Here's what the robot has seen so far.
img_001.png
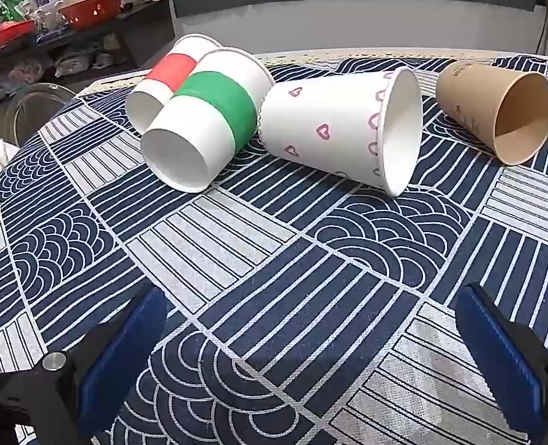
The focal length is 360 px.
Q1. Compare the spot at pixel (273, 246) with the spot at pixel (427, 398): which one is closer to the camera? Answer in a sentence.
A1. Pretty sure it's the spot at pixel (427, 398).

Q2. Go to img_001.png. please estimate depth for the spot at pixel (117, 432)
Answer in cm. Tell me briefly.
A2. Around 11.8 centimeters.

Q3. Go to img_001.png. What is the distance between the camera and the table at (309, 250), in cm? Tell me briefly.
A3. About 18.4 centimeters.

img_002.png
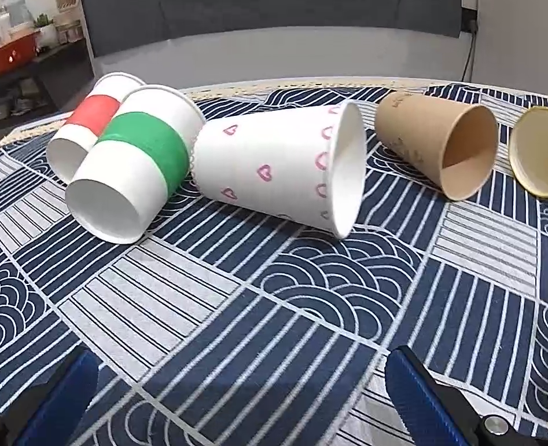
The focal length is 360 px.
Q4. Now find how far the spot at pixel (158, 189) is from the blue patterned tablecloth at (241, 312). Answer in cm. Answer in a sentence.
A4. It's about 8.6 centimeters.

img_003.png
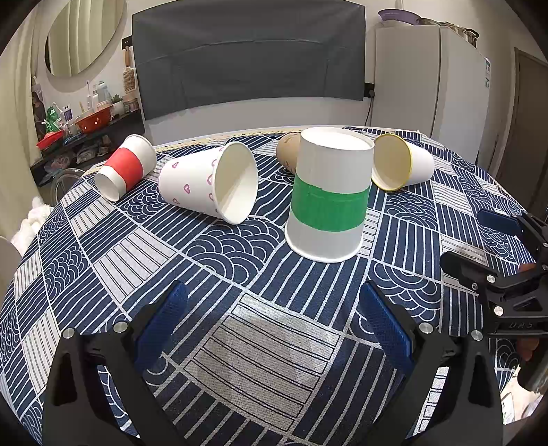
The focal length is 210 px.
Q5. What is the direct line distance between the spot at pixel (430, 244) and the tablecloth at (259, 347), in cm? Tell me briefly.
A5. About 18.8 centimeters apart.

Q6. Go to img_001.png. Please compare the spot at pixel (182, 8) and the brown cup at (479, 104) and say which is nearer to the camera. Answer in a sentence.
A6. The brown cup at (479, 104) is in front.

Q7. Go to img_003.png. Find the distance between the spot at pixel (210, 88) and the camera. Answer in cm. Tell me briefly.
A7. About 81.6 centimeters.

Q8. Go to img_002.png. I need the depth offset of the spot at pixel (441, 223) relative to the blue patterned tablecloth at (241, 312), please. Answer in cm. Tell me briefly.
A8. Roughly 4.9 centimeters.

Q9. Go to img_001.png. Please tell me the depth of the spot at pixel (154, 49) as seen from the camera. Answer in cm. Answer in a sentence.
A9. The depth is 84.5 centimeters.

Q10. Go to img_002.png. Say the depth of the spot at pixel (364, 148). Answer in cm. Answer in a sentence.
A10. The spot at pixel (364, 148) sits about 21.7 centimeters away.

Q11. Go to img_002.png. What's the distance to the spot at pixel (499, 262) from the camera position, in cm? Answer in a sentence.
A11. I'd say 18.3 centimeters.

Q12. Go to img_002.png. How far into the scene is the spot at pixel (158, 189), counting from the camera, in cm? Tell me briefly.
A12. 19.6 centimeters or so.

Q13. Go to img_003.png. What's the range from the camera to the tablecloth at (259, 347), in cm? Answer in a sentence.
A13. It's roughly 11.4 centimeters from the lens.

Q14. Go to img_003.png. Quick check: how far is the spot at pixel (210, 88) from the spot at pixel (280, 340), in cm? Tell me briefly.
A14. Looks like 102.5 centimeters.

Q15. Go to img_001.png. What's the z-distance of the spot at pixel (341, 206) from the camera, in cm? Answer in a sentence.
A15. I'd estimate 20.6 centimeters.

